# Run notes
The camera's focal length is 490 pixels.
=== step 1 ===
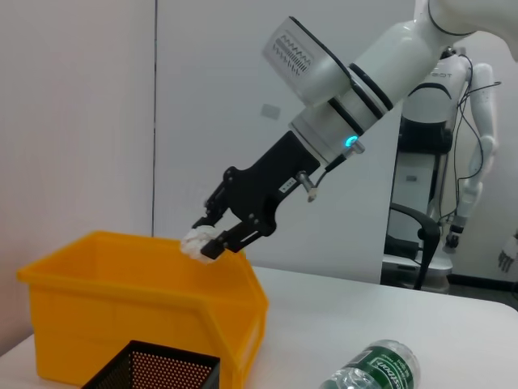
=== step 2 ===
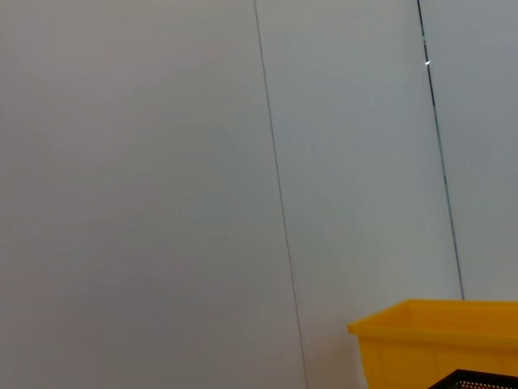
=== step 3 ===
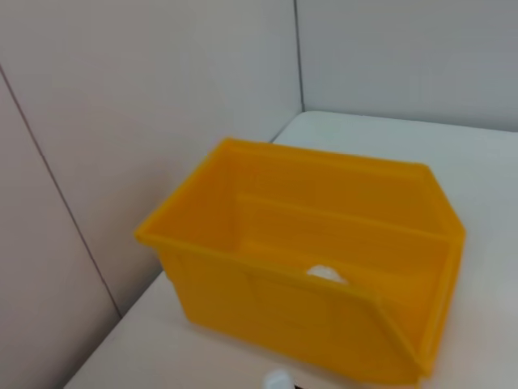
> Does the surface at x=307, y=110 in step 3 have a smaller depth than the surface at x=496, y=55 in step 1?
yes
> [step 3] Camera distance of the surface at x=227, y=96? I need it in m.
about 0.54 m
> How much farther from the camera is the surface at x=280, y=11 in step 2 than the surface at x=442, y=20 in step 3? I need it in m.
0.10 m
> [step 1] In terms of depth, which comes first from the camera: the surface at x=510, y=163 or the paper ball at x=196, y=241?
the paper ball at x=196, y=241
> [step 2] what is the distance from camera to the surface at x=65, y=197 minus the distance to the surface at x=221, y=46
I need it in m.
about -0.15 m
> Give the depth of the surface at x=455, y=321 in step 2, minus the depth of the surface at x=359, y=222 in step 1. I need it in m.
-0.21 m
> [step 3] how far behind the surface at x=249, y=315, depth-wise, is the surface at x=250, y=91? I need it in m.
about 0.21 m
